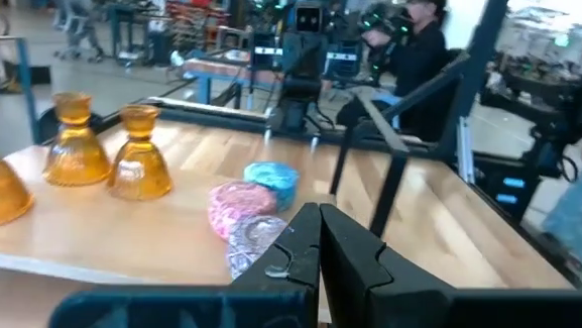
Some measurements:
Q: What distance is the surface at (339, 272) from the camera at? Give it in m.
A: About 0.079 m.
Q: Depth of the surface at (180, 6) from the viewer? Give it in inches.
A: About 138.7 in.
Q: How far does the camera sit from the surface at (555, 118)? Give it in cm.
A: About 75.6 cm.
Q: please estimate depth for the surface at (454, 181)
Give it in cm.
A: About 67.2 cm.
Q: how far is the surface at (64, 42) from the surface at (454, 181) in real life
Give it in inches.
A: About 180.3 in.
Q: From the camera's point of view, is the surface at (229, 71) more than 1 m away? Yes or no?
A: Yes.
